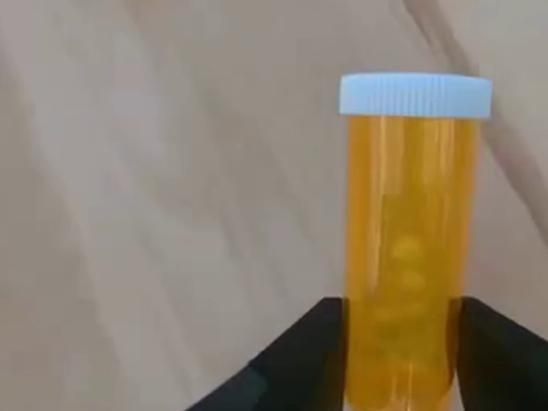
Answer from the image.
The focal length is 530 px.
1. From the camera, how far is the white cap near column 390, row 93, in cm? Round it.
about 9 centimeters
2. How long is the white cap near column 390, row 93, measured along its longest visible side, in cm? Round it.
about 3 centimeters
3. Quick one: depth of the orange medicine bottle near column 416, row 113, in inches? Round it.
about 3 inches
